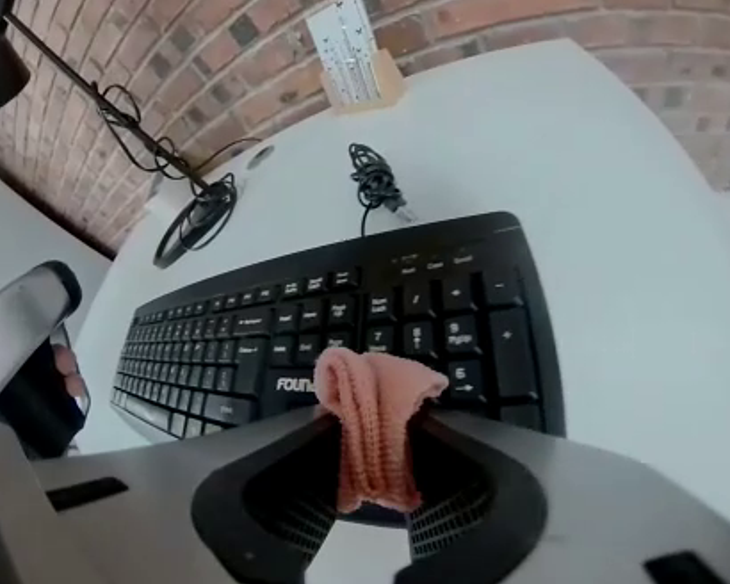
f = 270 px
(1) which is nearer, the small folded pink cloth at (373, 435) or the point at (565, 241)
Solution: The small folded pink cloth at (373, 435).
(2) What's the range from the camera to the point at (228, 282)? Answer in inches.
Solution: 8.3 inches.
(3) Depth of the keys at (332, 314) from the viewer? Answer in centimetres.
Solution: 14.4 centimetres.
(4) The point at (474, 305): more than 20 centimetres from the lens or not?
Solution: No.
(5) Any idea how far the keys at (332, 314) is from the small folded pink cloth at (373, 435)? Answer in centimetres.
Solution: 6.7 centimetres.
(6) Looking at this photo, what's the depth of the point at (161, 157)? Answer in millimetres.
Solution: 278 millimetres.
